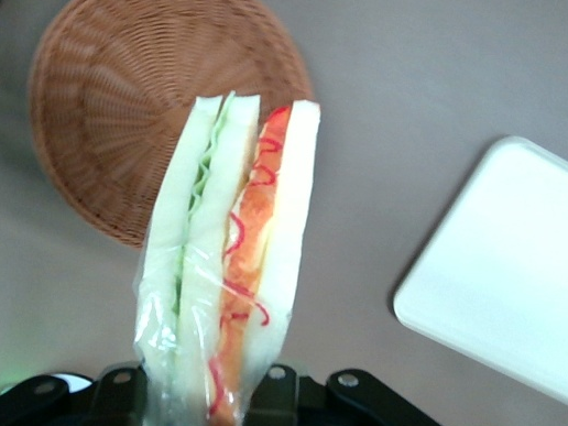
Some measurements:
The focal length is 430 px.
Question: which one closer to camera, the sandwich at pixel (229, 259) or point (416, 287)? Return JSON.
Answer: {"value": "sandwich at pixel (229, 259)"}

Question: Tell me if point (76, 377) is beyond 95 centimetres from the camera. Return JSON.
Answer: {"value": false}

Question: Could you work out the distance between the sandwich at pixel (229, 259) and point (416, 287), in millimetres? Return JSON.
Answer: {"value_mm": 475}

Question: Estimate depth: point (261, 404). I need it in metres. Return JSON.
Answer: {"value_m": 0.100}

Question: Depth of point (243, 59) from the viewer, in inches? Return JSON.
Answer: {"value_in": 17.7}

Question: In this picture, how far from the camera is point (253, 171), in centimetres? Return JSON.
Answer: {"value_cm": 14.3}

